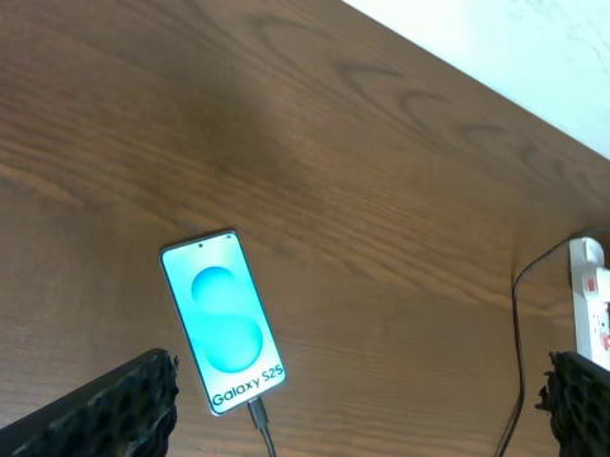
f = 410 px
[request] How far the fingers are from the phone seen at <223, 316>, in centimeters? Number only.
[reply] 29.1
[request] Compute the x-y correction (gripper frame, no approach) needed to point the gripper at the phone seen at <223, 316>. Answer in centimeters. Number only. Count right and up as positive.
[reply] [-11.9, -15.3]
